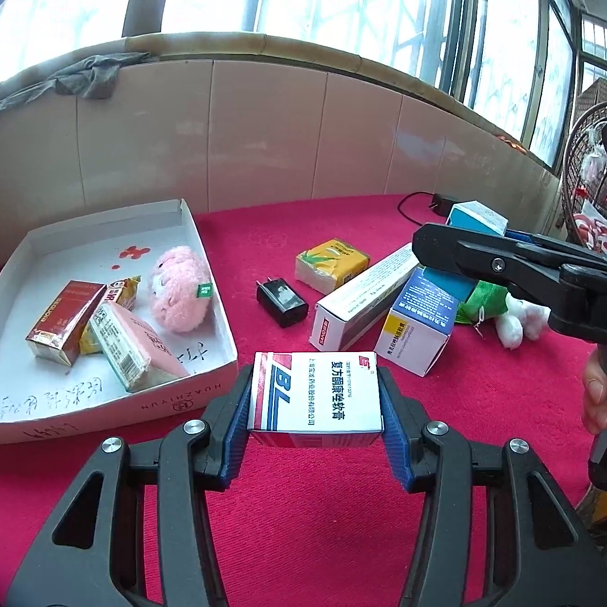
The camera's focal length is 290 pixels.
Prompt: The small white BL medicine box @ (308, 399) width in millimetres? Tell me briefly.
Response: Maybe 47 millimetres.

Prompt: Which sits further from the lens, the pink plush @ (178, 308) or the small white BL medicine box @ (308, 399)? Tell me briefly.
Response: The pink plush is more distant.

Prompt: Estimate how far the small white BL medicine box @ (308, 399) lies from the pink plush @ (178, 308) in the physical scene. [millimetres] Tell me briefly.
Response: It's about 142 millimetres.

